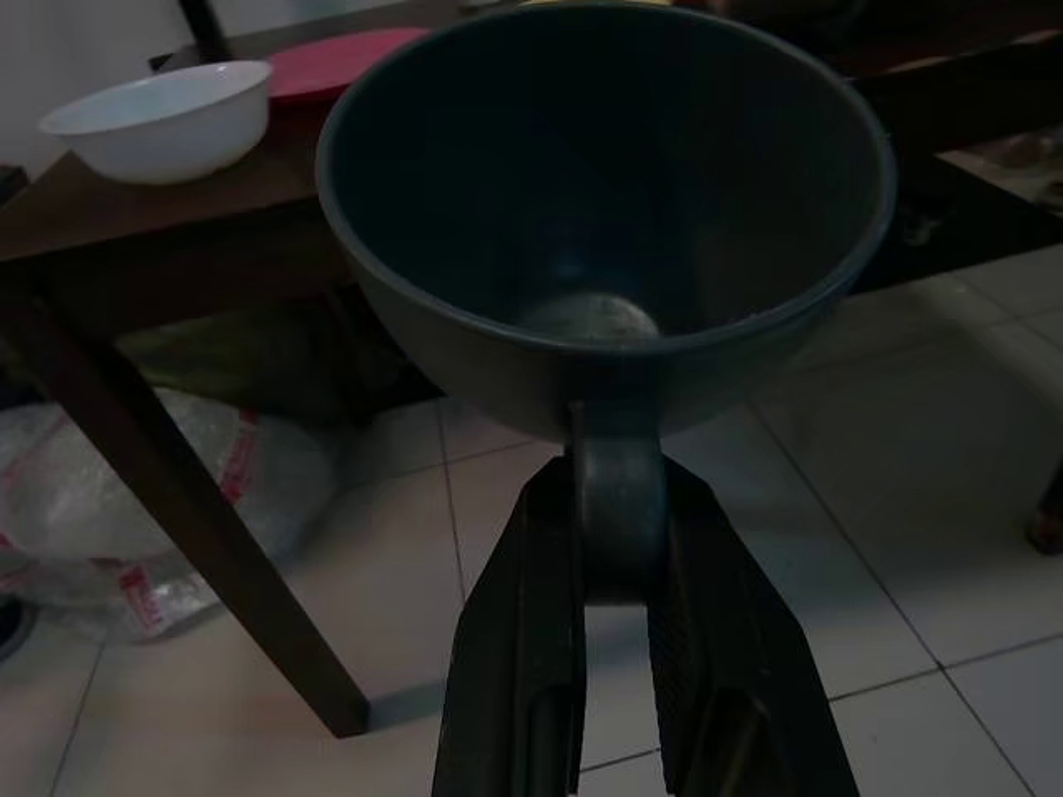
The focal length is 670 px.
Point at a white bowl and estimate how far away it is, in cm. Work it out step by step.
Position in the image: (178, 125)
Opposite edges: (75, 152), (269, 103)
Apparent size = √((269 - 75)² + (152 - 103)²) = 200 px
Real size ≈ 12.1 cm
Depth = focal length · real size / apparent size = 670 · 12.1 / 200 = 40.5 cm
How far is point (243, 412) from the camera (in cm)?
101.0
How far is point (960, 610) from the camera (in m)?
0.814
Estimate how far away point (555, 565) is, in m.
0.078
